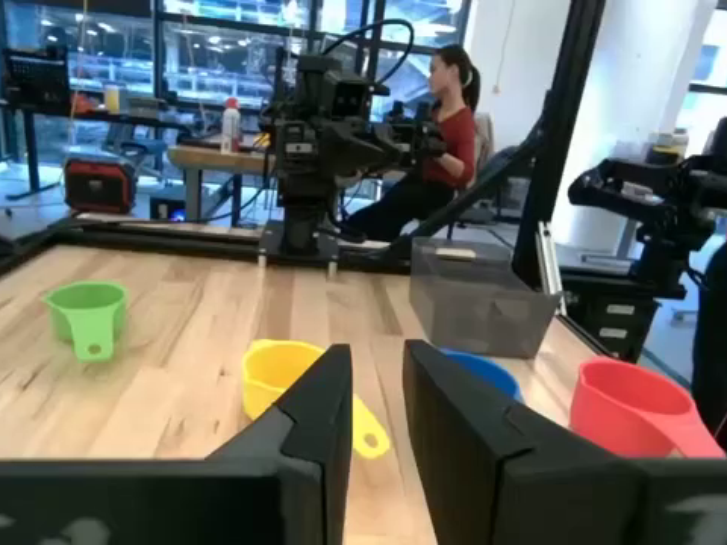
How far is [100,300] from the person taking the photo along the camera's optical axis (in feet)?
1.572

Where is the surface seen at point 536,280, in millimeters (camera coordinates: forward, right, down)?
(784, 269, 13)

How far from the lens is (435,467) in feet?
0.272

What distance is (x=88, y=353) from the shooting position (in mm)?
396

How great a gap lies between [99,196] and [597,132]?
11.417 feet

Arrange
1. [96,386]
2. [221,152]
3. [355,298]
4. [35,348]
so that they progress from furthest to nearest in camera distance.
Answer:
[221,152]
[355,298]
[35,348]
[96,386]

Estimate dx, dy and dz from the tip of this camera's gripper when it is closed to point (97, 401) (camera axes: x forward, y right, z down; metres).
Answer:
(0.264, -0.214, 0.083)

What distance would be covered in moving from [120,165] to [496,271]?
2921 mm

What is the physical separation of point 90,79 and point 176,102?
1.980ft

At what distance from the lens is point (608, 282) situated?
81.0cm

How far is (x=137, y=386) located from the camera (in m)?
0.401

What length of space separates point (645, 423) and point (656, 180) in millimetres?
606

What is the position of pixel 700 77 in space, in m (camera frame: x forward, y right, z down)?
(3.476, 2.279, -1.321)

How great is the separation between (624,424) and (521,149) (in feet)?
1.515

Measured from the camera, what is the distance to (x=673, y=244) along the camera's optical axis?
0.812 m

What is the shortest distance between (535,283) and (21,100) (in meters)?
3.559

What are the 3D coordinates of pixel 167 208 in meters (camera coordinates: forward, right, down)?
(2.586, -1.062, -0.348)

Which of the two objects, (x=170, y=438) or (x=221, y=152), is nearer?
(x=170, y=438)

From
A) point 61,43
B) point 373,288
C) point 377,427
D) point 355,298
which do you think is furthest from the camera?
point 61,43

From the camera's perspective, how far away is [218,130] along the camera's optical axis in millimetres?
2057

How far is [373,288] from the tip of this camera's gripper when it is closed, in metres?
0.596

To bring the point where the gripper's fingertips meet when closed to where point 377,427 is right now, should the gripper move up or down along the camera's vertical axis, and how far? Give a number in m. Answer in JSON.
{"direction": "down", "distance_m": 0.088}

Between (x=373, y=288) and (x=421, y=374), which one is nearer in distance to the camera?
(x=421, y=374)

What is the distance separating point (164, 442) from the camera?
343mm

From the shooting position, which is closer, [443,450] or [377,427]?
[443,450]

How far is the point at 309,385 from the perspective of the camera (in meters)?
0.081

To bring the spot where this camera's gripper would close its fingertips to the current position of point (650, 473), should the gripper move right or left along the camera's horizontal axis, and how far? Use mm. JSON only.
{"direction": "right", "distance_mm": 18}
